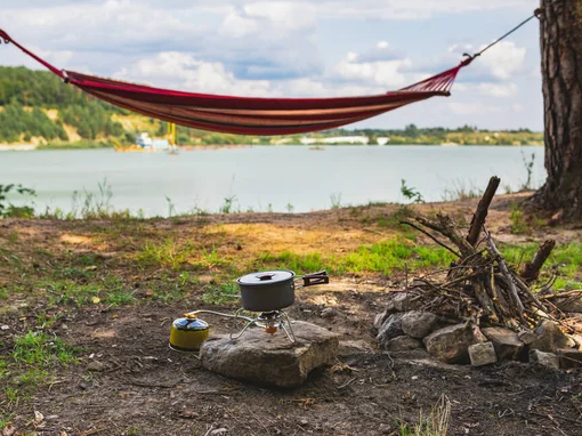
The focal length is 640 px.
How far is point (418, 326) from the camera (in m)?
2.561
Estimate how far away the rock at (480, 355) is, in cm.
233.6
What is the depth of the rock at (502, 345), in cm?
236.3
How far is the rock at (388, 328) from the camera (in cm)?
264.5
